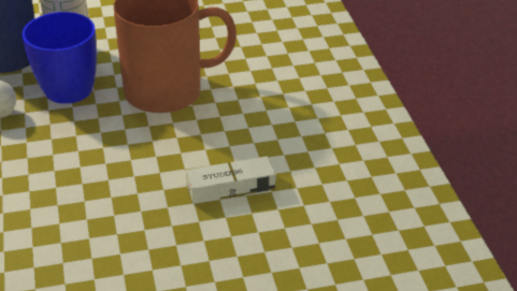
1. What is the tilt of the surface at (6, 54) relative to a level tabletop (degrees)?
87
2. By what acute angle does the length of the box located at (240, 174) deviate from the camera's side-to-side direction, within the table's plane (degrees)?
15
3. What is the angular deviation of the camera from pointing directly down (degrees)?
50
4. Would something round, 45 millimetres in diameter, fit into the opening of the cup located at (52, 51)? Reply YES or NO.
YES
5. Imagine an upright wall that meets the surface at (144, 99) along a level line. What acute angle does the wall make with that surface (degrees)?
1
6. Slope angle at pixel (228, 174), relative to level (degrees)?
0
